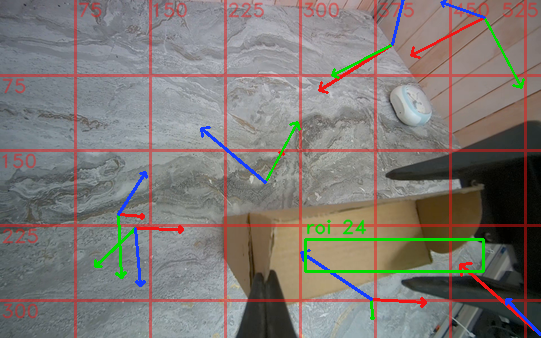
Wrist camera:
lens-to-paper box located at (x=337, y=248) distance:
0.129 m
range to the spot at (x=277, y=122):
0.352 m
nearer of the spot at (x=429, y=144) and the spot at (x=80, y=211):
the spot at (x=80, y=211)
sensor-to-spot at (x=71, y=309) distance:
0.189 m
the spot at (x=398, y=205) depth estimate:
0.154 m
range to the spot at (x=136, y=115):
0.274 m
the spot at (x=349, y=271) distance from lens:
0.129 m
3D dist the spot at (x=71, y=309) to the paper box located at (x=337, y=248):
0.263 m
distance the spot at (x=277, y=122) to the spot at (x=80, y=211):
0.300 m
